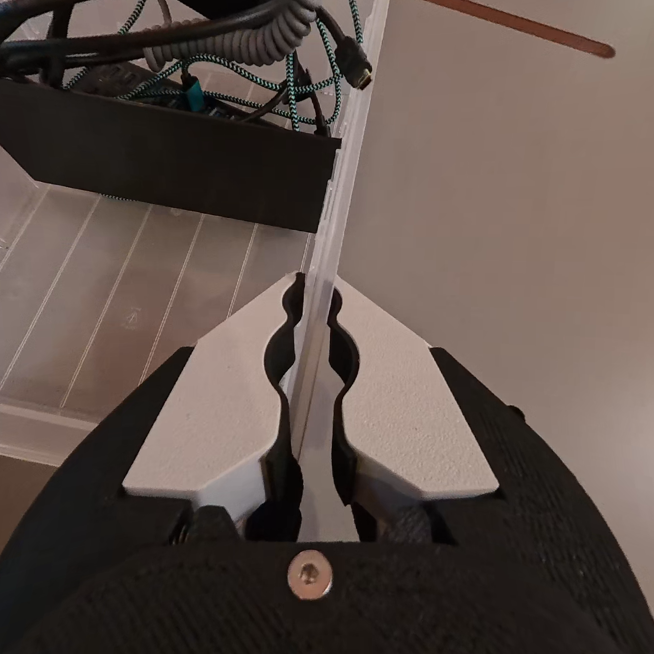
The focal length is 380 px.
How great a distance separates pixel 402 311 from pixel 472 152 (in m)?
0.140

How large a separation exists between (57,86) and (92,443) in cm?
16.1

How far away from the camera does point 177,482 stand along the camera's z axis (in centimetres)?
6.6

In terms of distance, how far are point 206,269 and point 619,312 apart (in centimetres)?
24.9

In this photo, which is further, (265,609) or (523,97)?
(523,97)

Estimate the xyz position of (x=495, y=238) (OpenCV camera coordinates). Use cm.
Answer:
(10.8, -5.9, 24.9)

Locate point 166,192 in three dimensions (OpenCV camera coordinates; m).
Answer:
(-0.091, -0.077, 0.209)

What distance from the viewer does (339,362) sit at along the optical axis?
0.108 meters

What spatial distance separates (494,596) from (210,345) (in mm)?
74

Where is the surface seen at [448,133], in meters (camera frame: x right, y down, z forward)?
(0.089, -0.145, 0.280)

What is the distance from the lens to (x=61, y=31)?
0.471 ft

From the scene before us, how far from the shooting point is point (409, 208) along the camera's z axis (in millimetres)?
253

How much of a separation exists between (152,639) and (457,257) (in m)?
0.235

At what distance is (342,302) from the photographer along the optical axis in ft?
0.374

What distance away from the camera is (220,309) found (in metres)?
0.216

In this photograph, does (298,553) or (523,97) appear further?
(523,97)

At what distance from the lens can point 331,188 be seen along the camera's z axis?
0.156 m

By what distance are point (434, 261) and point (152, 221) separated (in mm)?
178

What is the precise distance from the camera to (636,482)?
20.3 centimetres

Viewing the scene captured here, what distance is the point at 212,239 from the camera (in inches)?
9.10
